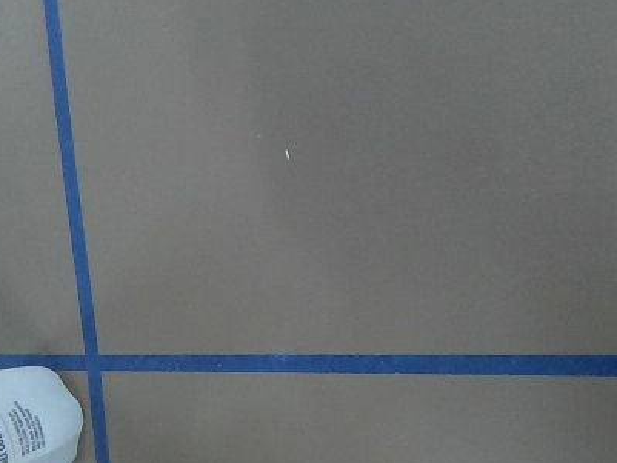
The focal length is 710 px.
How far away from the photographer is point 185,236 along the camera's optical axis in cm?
39.2

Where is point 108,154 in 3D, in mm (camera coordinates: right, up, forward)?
(-114, 44, 406)

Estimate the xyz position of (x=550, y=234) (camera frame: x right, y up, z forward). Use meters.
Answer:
(0.110, -0.002, 0.326)

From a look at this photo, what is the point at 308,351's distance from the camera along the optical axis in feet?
1.22

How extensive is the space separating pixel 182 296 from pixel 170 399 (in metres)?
0.06

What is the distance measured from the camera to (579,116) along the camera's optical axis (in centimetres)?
31.9

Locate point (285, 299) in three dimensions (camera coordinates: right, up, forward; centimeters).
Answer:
(-1.2, -3.6, 37.3)

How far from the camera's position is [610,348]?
32.0 centimetres

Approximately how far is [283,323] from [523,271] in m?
0.12

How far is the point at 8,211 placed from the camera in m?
0.43

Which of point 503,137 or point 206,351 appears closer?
point 503,137

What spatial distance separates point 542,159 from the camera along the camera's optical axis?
0.33 meters

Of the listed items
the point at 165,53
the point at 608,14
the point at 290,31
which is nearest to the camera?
the point at 608,14

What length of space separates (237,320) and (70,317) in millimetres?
112

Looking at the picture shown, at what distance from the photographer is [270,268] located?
37.5 centimetres

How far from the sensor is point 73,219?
16.46 inches

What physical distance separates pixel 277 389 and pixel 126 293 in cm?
10.6

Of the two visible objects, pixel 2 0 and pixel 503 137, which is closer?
pixel 503 137

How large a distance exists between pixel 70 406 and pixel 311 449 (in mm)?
145

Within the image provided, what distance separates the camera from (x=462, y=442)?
34.5 centimetres

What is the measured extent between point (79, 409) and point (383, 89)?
0.837 feet

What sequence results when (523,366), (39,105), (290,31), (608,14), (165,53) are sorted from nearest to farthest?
(608,14)
(523,366)
(290,31)
(165,53)
(39,105)

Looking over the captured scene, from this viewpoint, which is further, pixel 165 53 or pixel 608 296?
pixel 165 53
